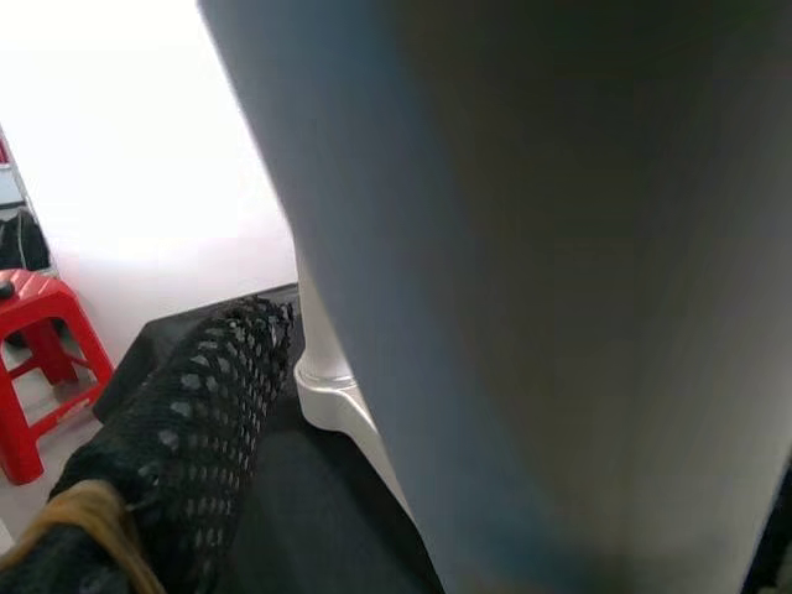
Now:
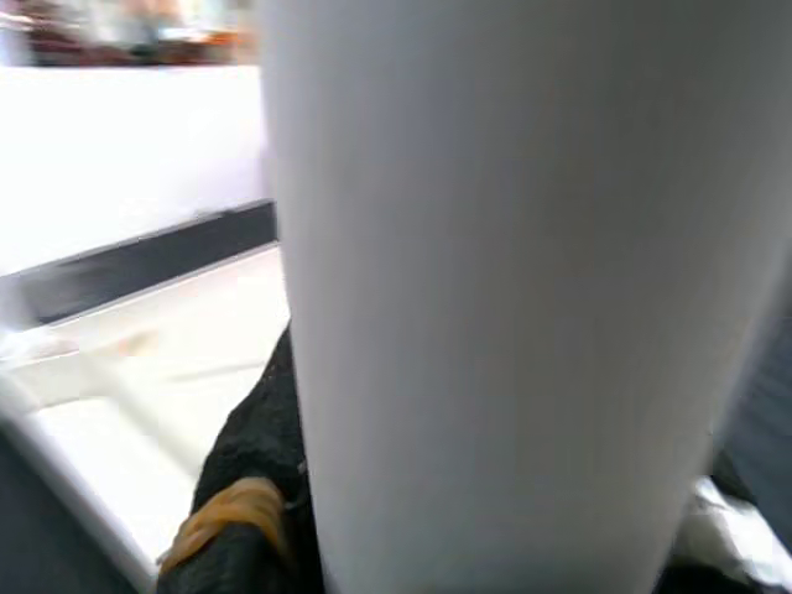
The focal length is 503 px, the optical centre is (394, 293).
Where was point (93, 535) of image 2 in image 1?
out of view
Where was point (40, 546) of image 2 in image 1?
out of view
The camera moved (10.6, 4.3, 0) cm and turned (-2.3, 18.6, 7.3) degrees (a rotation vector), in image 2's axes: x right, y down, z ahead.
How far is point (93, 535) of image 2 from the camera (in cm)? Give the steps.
Same point in image 1: out of view, so can't triangulate
Depth: about 19.5 cm
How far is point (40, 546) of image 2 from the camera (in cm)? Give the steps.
Same point in image 1: out of view, so can't triangulate
Depth: about 19.2 cm
